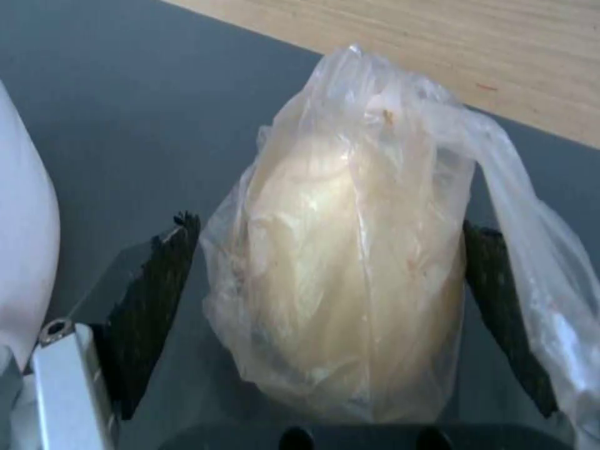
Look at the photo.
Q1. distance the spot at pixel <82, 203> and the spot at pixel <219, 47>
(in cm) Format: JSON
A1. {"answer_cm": 11.7}

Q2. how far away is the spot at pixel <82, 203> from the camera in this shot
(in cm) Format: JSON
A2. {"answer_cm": 14.9}

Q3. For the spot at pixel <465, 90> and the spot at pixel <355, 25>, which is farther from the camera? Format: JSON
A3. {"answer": "spot at pixel <355, 25>"}

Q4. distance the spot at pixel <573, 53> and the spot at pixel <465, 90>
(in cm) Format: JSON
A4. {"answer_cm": 8.8}

